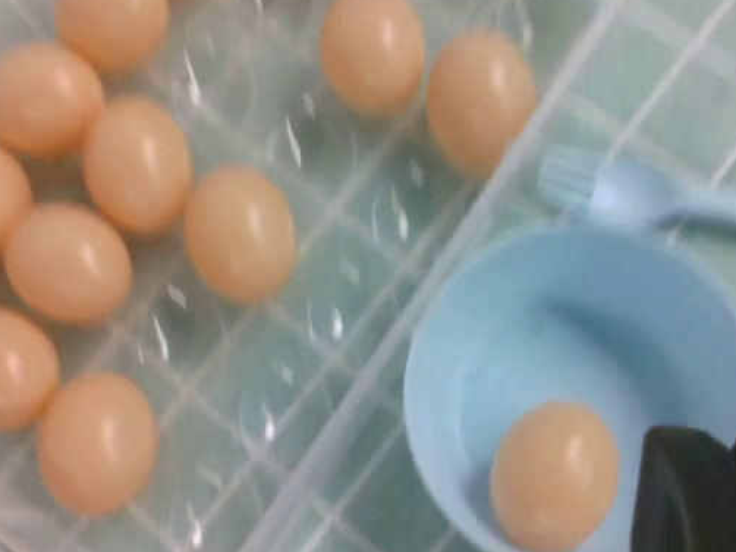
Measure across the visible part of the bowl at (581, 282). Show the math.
Physical size ≈ 12.6 cm
Edges: (459, 530), (683, 251)
Apparent size = √((683 − 459)² + (530 − 251)²) = 358 px
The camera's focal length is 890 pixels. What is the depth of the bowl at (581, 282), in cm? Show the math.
Depth = focal length × physical size ÷ apparent size = 890 × 12.6 ÷ 358 = 31.3 cm
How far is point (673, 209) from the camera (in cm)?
36.2
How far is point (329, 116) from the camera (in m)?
0.402
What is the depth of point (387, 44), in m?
0.356
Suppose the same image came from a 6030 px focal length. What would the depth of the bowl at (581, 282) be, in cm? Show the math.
Depth = focal length × physical size ÷ apparent size = 6030 × 12.6 ÷ 358 = 212.2 cm
